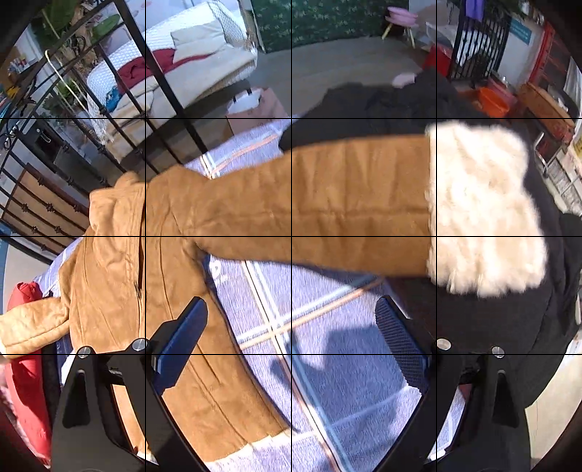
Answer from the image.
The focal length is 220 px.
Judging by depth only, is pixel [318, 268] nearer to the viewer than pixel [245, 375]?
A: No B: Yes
A
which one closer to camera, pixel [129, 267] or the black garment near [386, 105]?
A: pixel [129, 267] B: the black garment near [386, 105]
B
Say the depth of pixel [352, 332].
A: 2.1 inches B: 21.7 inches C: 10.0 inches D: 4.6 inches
C
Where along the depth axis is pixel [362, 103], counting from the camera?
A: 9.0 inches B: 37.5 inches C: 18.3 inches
A
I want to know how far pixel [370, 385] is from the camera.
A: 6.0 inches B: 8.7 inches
B
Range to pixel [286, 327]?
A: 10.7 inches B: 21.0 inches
A
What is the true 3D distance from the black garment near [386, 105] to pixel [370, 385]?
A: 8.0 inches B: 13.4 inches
B
